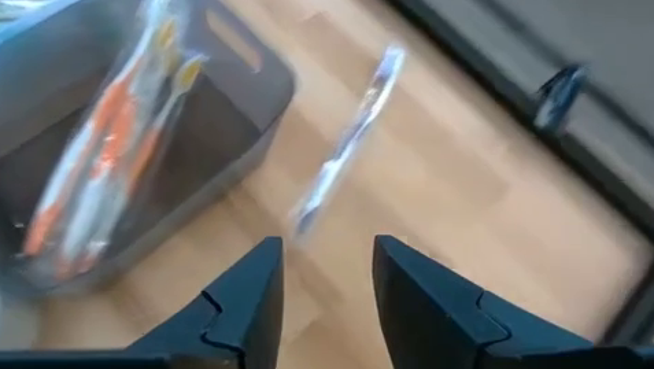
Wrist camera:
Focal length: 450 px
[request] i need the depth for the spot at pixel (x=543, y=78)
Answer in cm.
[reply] 39.9
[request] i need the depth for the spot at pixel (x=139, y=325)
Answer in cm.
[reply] 27.9
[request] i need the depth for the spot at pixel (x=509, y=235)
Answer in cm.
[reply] 35.5
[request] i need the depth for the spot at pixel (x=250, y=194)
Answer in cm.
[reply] 32.6
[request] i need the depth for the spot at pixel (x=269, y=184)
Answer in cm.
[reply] 33.1
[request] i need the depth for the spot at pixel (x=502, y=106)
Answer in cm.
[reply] 39.8
